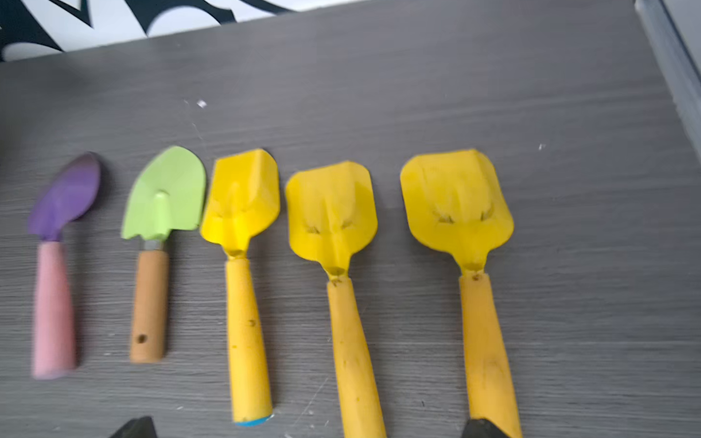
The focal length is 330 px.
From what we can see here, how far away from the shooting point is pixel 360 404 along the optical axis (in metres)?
0.186

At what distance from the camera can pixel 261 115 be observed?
1.098 feet

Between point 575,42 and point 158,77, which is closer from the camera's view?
point 575,42

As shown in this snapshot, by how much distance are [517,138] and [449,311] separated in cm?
14.9

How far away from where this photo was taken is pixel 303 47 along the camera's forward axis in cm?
37.2

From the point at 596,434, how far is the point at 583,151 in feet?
0.612

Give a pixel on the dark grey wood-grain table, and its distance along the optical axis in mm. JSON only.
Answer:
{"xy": [598, 309], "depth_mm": 224}

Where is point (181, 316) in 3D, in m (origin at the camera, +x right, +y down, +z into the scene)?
(-0.138, 0.074, 0.249)

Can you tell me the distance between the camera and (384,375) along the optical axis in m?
0.217

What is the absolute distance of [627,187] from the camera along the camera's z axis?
0.849ft

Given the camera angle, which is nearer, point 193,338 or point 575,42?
point 193,338

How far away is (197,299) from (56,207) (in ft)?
0.498

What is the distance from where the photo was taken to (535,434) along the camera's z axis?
0.196m

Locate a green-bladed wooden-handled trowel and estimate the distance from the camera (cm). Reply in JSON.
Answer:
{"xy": [155, 236], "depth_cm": 26.1}

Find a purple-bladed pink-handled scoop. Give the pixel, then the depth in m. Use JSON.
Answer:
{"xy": [54, 266], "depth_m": 0.246}

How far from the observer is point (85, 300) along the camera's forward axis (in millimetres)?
264

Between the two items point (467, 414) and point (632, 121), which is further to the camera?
point (632, 121)

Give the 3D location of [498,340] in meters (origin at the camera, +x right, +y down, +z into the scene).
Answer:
(0.085, 0.067, 0.195)

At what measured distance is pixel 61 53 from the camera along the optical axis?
1.422 ft

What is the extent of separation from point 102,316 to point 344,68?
1.034 ft
